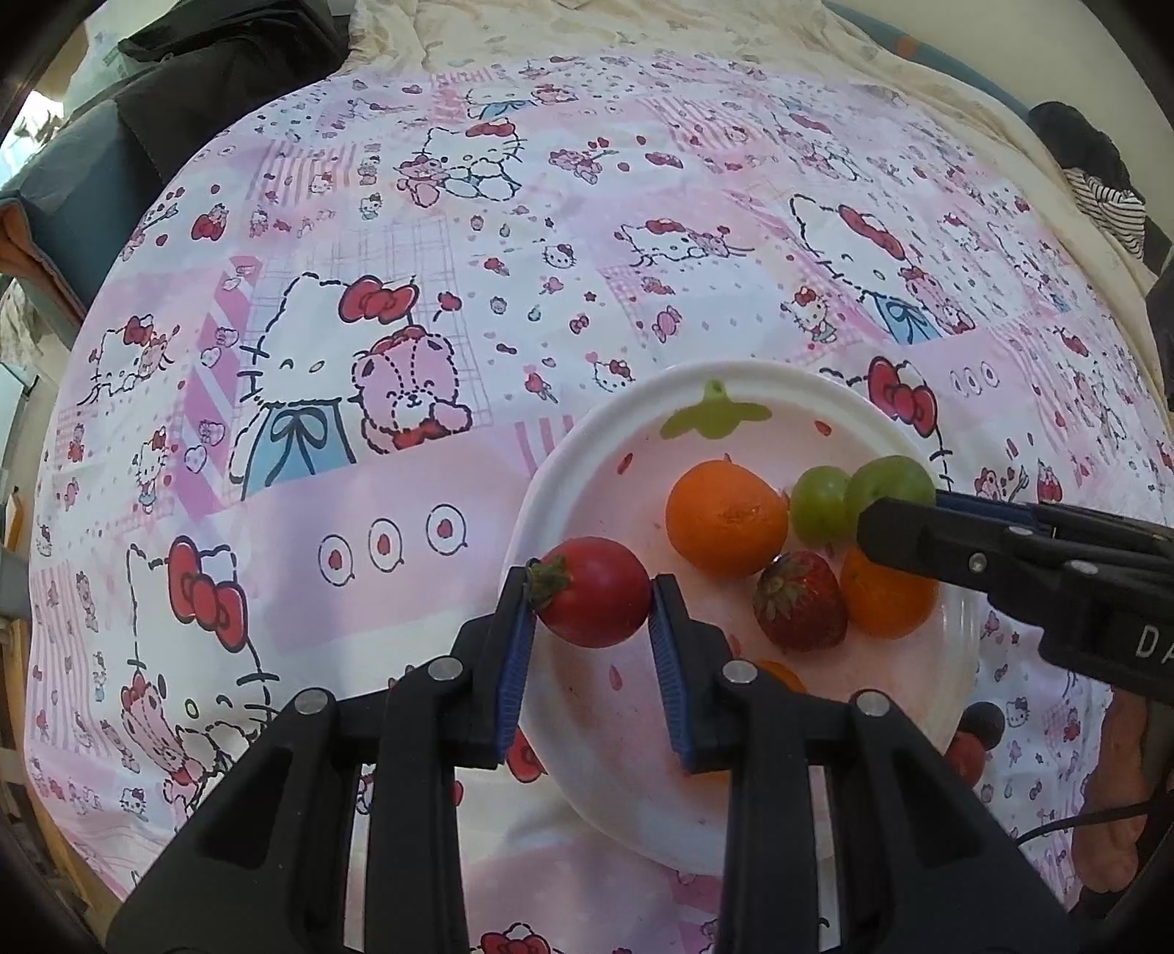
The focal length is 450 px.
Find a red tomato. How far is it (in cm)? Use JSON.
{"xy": [596, 600], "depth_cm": 10.3}
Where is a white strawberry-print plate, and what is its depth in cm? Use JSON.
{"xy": [610, 426], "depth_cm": 16.5}
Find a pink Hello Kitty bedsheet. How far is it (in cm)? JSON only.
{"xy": [367, 331], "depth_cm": 18.1}
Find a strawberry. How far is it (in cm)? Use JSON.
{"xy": [800, 602], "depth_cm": 13.5}
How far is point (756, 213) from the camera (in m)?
0.248
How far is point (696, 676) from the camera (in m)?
0.078
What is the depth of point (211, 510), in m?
0.131
